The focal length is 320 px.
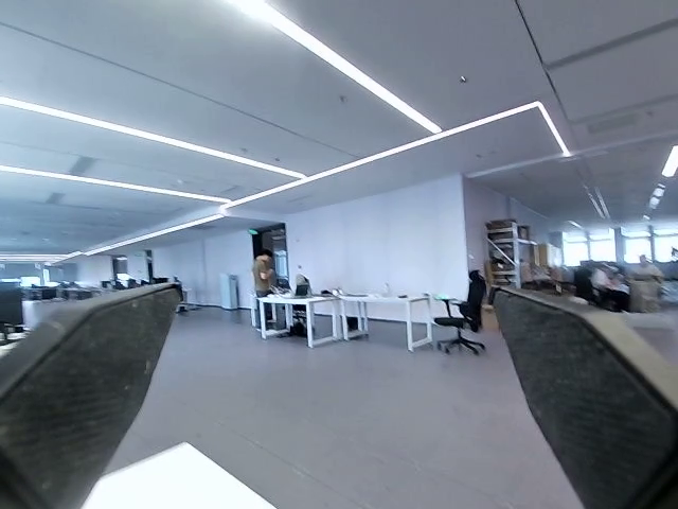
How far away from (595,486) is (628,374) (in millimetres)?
22

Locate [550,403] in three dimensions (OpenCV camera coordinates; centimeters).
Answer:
(4.5, 2.8, 6.8)

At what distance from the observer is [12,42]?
180.0 cm

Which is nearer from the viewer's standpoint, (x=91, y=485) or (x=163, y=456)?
(x=91, y=485)

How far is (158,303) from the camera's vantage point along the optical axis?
8.3 cm

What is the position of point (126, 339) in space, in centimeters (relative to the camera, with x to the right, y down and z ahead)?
(-4.6, 1.5, 7.0)

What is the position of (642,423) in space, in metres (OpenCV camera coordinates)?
(0.046, 0.023, 0.048)

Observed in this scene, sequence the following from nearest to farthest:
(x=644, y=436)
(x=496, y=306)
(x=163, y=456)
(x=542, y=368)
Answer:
(x=644, y=436) → (x=542, y=368) → (x=496, y=306) → (x=163, y=456)

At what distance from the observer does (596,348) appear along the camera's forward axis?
0.185 ft

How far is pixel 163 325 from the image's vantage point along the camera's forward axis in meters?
0.086

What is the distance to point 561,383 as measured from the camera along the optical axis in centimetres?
6.4

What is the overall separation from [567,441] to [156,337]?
3.75 inches

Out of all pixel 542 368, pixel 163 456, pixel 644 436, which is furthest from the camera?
pixel 163 456

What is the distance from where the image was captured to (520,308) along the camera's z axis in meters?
0.080

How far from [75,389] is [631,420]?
0.093 metres

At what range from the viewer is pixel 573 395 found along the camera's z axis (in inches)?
2.40

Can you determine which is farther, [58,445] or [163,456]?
[163,456]

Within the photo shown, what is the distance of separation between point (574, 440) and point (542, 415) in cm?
1.0

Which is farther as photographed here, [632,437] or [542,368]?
[542,368]

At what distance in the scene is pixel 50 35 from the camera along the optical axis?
1.795 metres

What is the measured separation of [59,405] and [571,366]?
9.2cm

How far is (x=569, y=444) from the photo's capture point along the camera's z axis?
62mm
